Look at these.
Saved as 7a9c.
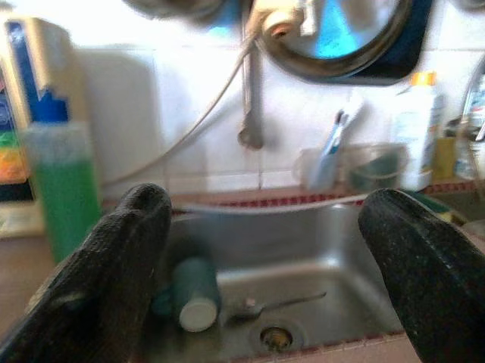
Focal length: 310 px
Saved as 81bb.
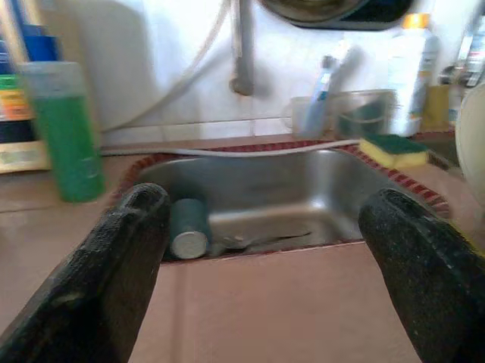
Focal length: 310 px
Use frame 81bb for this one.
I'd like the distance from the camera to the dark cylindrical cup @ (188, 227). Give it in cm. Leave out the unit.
50.7

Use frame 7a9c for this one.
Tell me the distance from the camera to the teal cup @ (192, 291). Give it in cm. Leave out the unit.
46.5

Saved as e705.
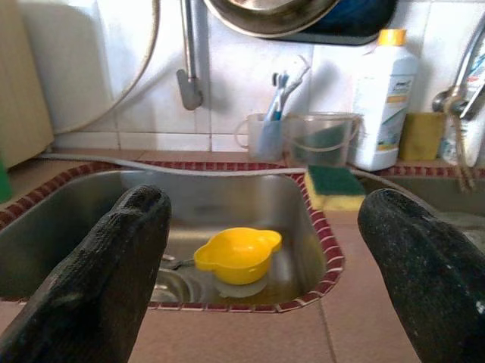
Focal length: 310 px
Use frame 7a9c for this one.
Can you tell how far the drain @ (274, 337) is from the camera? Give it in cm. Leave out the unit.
47.2

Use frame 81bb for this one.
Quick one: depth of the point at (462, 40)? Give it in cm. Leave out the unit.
65.2

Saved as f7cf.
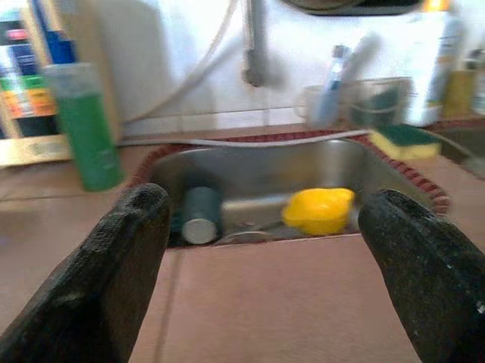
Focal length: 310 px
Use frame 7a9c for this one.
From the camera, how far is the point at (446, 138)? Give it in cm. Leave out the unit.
67.5

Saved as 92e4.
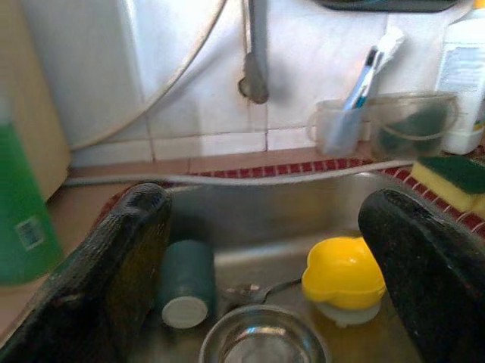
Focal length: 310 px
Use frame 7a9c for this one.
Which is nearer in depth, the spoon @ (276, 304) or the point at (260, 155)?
spoon @ (276, 304)

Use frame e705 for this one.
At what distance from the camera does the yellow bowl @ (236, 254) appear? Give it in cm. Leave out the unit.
50.3

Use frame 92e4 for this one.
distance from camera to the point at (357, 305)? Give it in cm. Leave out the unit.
38.4

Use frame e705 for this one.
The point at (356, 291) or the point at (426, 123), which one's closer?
point at (356, 291)

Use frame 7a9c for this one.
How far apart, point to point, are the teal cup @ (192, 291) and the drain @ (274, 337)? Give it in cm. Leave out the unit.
14.6

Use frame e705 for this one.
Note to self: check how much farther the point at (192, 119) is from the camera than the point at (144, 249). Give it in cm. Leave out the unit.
52.5

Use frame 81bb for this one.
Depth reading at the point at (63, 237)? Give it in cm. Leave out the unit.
32.1

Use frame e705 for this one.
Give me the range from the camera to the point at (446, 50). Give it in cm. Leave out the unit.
54.4

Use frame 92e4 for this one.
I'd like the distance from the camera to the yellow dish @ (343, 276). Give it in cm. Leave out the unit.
40.9

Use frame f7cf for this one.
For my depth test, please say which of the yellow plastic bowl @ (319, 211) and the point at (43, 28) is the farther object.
yellow plastic bowl @ (319, 211)

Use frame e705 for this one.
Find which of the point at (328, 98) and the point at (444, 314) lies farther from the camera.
point at (328, 98)

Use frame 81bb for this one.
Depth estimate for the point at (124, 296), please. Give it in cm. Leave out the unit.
6.7

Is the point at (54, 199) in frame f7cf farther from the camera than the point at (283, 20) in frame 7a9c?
yep

